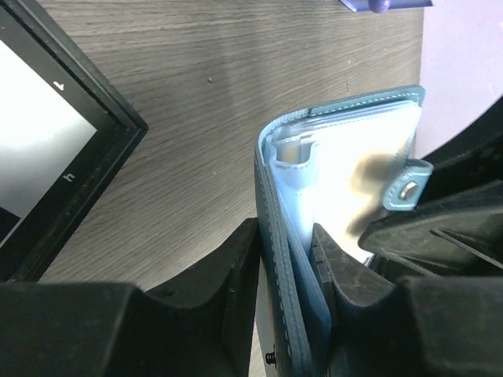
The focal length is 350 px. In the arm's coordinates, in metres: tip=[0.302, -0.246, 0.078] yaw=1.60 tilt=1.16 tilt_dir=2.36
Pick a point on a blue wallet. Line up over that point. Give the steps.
Blue wallet: pixel (339, 174)
Going straight down, the gripper lands at: (171, 205)
Offset right in the picture ≈ 0.011 m
Offset up in the picture ≈ 0.023 m
Picture right, in the arm's axes = (cos(yaw), sin(yaw)) = (cos(1.60), sin(1.60)) = (-0.029, 1.000)
Picture up, in the arm's axes = (-sin(yaw), cos(yaw)) = (-1.000, -0.029)
Move = offset right × picture right + offset up × picture up = 0.011 × (-0.029, 1.000) + 0.023 × (-1.000, -0.029) = (-0.023, 0.010) m
Target = tip + move = (0.302, -0.246) + (-0.023, 0.010) = (0.279, -0.236) m
Distance to move = √((-0.023)² + 0.010²) = 0.025 m
Lined up to begin with (within 0.02 m)? 0.025 ≥ 0.02, so no
